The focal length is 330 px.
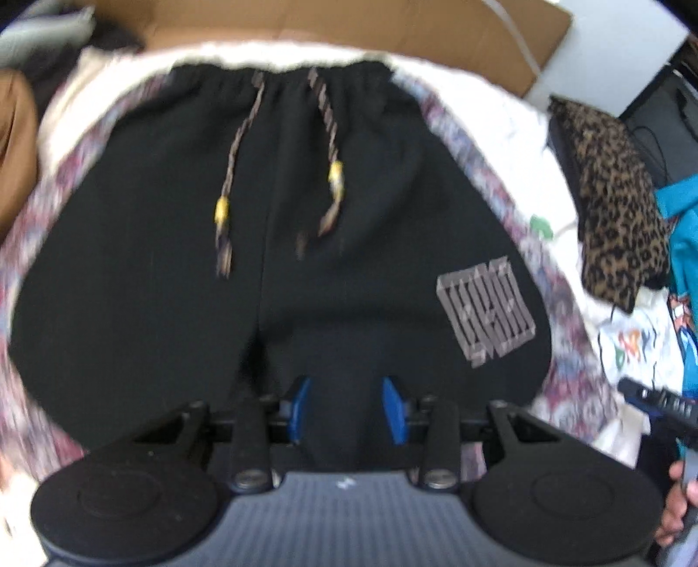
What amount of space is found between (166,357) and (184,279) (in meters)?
0.054

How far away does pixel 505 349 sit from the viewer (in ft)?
0.746

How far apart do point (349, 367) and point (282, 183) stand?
5.73 inches

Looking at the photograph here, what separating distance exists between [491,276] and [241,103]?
0.280 meters

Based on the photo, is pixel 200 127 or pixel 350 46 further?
pixel 350 46

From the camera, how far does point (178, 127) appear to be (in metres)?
0.243

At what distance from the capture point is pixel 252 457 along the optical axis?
0.068 meters

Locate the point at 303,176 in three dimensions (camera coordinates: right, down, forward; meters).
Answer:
(-0.033, -0.106, 0.242)

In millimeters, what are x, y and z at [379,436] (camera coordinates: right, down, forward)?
(22, 80, 195)

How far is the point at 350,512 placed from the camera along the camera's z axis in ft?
0.169

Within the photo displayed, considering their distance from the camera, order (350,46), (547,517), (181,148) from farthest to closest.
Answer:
1. (350,46)
2. (181,148)
3. (547,517)

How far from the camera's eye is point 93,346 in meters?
0.176

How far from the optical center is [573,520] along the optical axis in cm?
3.9

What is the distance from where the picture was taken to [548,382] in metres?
0.231

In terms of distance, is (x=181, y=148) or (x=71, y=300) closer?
(x=71, y=300)

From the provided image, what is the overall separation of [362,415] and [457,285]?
12.0 cm

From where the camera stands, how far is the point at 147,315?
0.189 m
